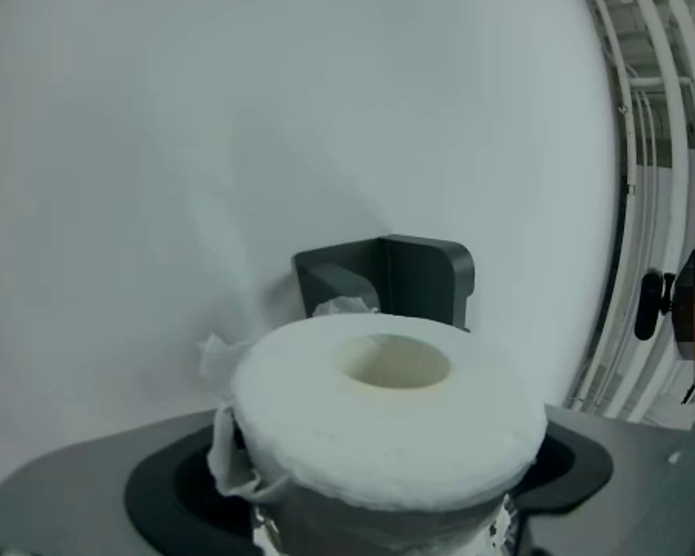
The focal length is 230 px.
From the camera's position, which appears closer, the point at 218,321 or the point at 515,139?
the point at 218,321

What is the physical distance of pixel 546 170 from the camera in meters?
0.321

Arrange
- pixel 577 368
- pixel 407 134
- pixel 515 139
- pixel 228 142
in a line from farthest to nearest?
pixel 577 368 > pixel 515 139 > pixel 407 134 > pixel 228 142

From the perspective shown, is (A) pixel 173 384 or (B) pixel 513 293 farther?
(B) pixel 513 293

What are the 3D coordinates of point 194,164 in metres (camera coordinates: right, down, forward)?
(-0.110, -0.081, 0.146)

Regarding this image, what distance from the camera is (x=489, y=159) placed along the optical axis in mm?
253

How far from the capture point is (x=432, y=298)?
0.175 metres

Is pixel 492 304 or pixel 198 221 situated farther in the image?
pixel 492 304

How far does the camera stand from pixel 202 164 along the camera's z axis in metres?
0.148

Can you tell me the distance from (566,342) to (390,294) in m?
0.903

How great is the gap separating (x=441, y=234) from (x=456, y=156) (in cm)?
9.5

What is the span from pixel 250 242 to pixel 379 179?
0.405 ft

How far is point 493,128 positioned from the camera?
0.247 metres

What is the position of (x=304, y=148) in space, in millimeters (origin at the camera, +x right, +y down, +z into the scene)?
(-36, -102, 174)

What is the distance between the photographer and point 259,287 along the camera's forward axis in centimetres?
18.3

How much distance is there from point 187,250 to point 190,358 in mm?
86

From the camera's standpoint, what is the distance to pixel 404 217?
0.727ft

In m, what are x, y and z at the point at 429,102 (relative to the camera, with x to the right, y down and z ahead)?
(0.079, -0.188, 0.204)

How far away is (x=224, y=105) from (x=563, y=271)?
0.718m

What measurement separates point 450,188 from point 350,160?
0.401 ft

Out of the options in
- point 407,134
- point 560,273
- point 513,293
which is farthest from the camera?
point 560,273

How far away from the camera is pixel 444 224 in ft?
0.798

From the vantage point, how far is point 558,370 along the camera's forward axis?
66.5cm
